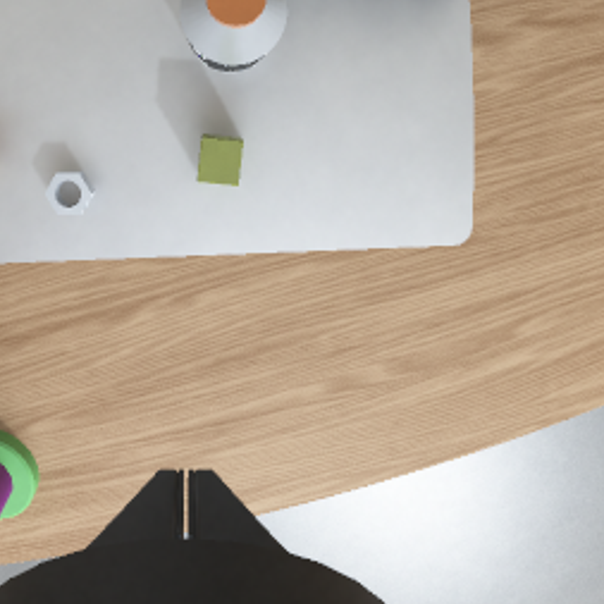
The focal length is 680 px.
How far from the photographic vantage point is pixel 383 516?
1.376m

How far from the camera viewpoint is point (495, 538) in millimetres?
1435

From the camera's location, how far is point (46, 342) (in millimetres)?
536

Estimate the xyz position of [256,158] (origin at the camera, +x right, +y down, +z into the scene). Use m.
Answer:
(-0.034, -0.110, 0.513)

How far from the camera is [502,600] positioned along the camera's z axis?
150.1 cm

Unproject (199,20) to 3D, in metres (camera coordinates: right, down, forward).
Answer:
(-0.052, -0.152, 0.340)

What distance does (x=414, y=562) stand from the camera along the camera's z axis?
1.425 meters

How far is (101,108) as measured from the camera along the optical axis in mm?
486

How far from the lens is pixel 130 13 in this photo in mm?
468

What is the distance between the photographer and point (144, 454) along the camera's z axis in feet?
1.892
